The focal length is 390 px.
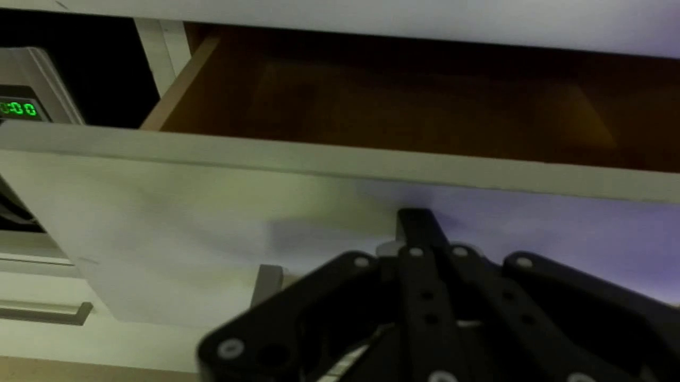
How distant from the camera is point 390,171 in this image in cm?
16.2

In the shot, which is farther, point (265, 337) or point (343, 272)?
point (343, 272)

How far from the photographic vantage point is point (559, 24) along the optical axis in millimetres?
233

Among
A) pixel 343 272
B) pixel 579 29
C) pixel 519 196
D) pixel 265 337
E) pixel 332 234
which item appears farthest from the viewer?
pixel 579 29

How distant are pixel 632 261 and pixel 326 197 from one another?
0.475 feet

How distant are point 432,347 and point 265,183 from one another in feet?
0.351

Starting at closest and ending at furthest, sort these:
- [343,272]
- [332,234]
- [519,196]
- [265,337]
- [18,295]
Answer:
[265,337]
[343,272]
[519,196]
[332,234]
[18,295]

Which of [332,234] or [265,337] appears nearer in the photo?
[265,337]

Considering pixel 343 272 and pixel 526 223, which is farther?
pixel 526 223

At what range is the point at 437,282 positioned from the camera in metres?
0.104

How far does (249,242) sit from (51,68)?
0.275m

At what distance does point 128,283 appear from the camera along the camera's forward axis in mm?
222

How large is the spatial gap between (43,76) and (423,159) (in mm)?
348

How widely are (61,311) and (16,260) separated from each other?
0.119 metres

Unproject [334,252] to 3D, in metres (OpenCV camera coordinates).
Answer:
(-0.004, 0.030, 0.193)

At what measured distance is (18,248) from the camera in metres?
0.527

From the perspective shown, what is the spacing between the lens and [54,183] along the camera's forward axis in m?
0.172

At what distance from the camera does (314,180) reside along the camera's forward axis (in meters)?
0.162

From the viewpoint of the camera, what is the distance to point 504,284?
0.335 ft

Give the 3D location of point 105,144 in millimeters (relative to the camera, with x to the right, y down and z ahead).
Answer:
(-100, -21, 164)

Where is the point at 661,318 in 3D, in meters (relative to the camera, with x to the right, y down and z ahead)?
(0.077, 0.031, 0.095)

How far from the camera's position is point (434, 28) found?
23.9 centimetres

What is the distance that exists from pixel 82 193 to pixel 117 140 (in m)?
0.032
